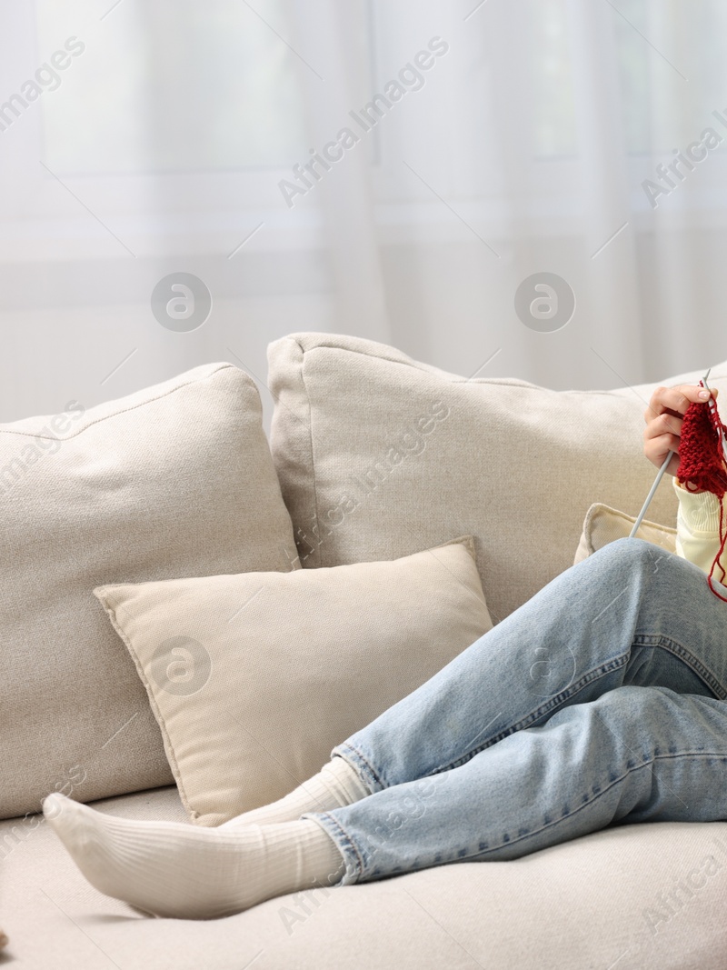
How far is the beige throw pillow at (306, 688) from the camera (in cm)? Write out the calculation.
Edges: (151, 708), (478, 571)
Actual size ≈ 32.2 cm
Apparent size = √((478 - 151)² + (708 - 571)²) = 355 px
Focal length ≈ 3840 px
Distance from the camera = focal length × actual size / apparent size = 3840 × 32.2 / 355 = 348.3 cm
